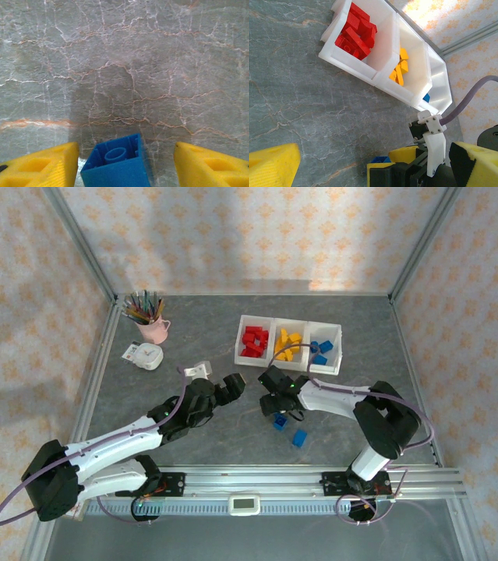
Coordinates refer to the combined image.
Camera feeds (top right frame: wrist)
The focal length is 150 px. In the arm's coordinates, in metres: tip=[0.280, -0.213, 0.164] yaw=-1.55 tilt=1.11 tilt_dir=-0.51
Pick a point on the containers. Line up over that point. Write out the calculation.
Containers: pixel (350, 68)
Going straight down, the gripper lands at: (290, 158)
Offset right in the image ≈ 0.057 m
Offset up in the image ≈ 0.144 m
Image right, in the arm's axes = (cos(yaw), sin(yaw)) = (cos(-1.55), sin(-1.55)) = (0.021, -1.000)
Image up, in the arm's axes = (-sin(yaw), cos(yaw)) = (1.000, 0.021)
Move = offset right × image right + offset up × image up = 0.057 × (0.021, -1.000) + 0.144 × (1.000, 0.021) = (0.145, -0.054) m
New position = tip + move = (0.280, -0.213) + (0.145, -0.054) = (0.425, -0.267) m
Length of the move = √(0.145² + (-0.054)²) = 0.155 m
Lined up before moving (within 0.02 m)? 0.155 ≥ 0.02, so no
